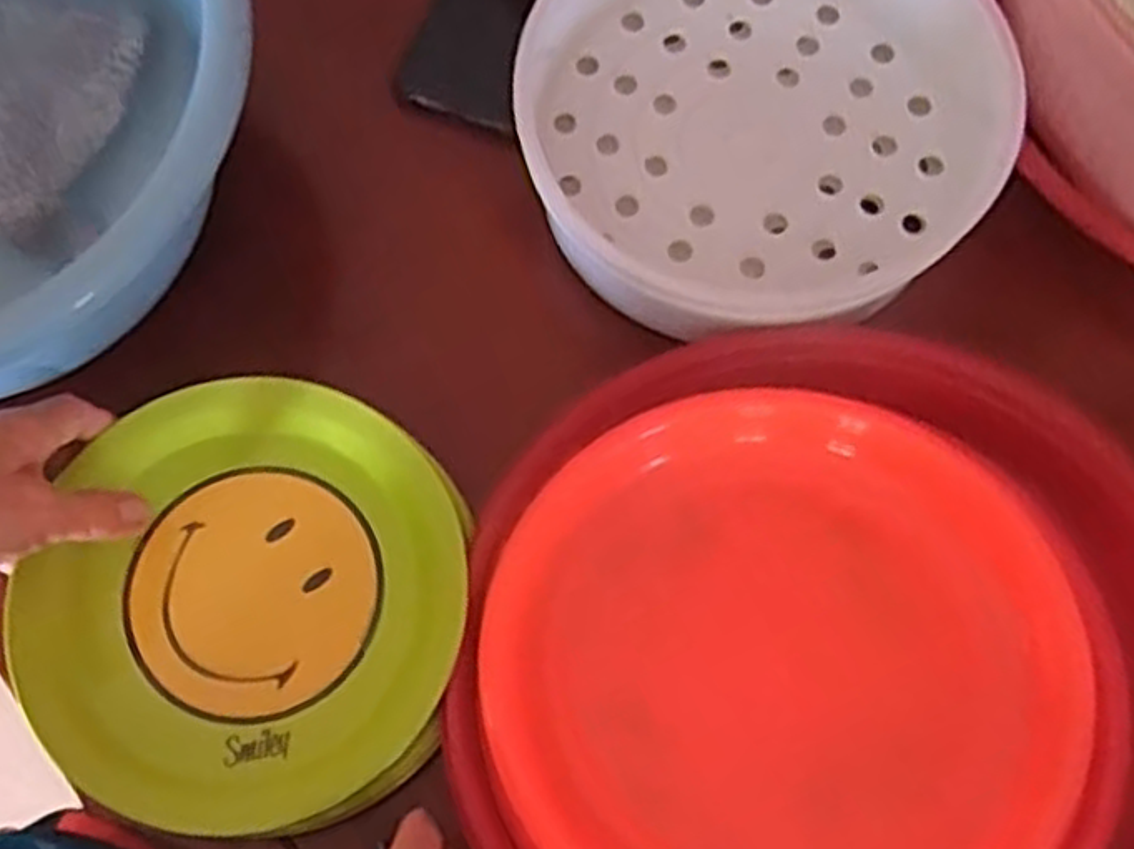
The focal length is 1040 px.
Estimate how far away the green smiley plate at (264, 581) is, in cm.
45.4
